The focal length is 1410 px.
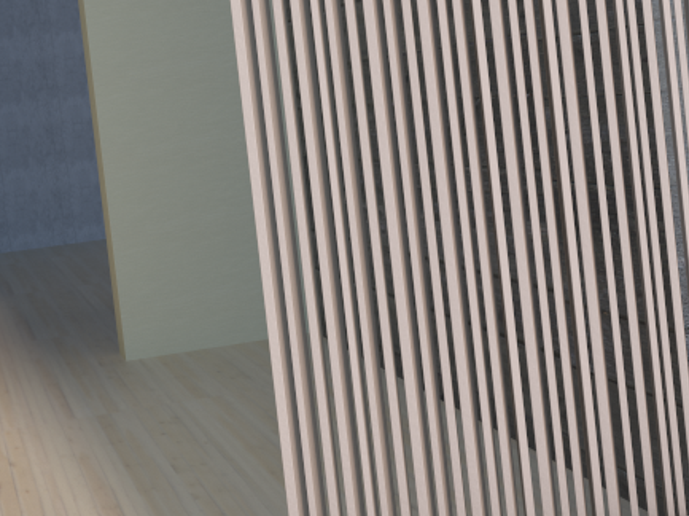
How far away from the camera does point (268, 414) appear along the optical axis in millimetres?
4517

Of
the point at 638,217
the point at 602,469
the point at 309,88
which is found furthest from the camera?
the point at 602,469

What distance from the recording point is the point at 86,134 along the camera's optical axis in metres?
10.7

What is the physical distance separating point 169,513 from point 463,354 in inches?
60.1

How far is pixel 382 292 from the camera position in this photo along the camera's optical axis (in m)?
2.22

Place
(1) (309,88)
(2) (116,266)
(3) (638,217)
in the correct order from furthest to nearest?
1. (2) (116,266)
2. (3) (638,217)
3. (1) (309,88)

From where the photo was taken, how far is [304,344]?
2.23 meters

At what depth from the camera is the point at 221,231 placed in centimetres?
575

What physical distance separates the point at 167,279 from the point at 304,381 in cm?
355

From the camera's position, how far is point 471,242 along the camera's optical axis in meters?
2.28

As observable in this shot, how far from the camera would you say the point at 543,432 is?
7.60ft

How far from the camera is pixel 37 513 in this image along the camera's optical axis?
3683 mm

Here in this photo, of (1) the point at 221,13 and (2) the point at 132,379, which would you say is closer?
(2) the point at 132,379

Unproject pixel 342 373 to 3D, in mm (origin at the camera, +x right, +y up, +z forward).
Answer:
(-4, -179, 2229)

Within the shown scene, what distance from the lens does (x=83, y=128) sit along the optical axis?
1073cm

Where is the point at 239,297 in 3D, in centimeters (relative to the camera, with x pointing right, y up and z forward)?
(-43, -16, 579)

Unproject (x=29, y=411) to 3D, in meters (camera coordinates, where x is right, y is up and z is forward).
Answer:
(-1.10, -0.54, 4.92)

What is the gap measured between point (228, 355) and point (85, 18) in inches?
57.3

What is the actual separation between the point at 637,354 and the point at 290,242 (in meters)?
0.61

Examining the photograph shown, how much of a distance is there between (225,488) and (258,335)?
2.10 meters

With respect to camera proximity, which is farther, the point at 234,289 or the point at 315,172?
the point at 234,289

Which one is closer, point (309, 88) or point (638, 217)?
point (309, 88)

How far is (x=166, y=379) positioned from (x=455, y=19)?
3.23 metres
